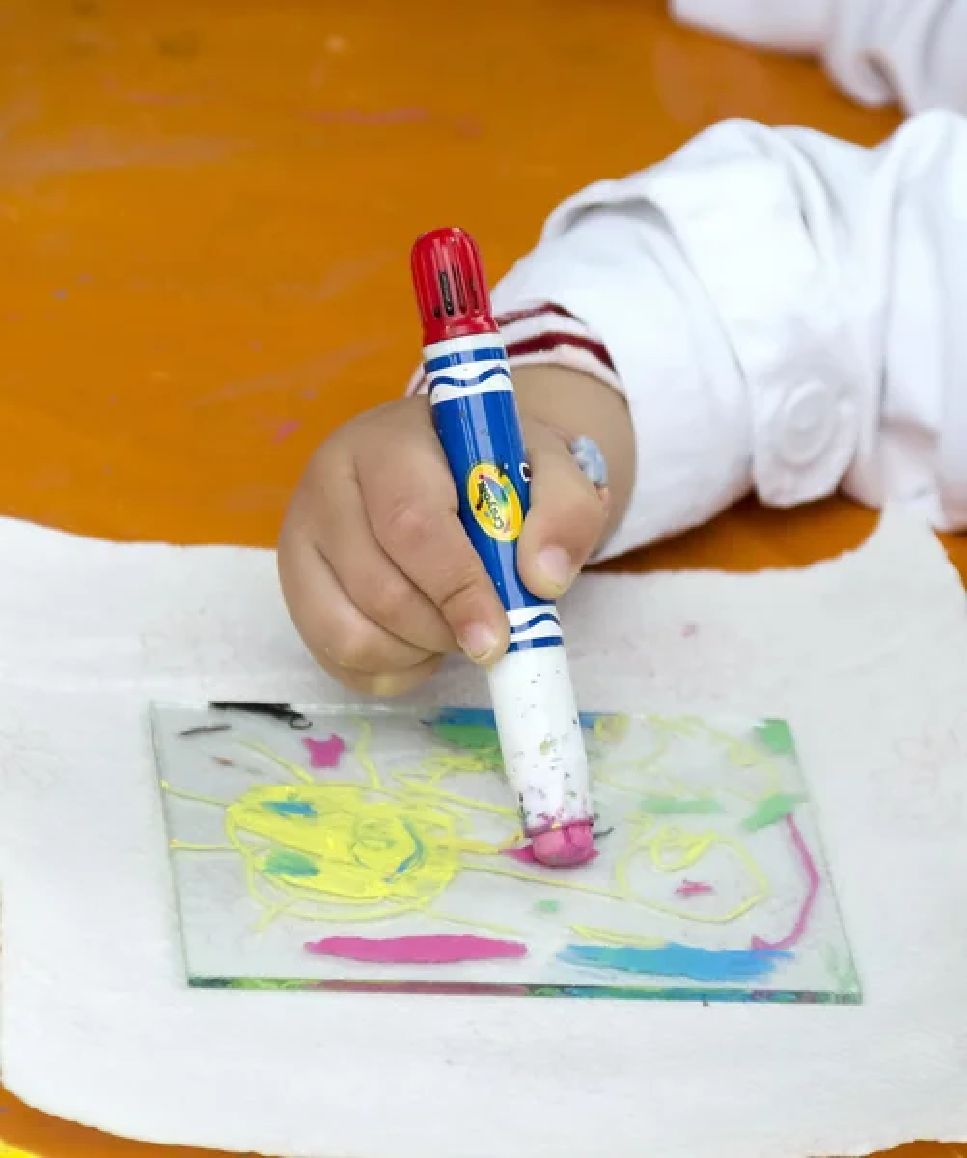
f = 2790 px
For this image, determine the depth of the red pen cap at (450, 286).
523 mm
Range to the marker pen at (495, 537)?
522 mm
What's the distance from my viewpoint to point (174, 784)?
532 mm
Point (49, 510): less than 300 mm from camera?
no
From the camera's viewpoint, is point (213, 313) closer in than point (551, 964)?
no
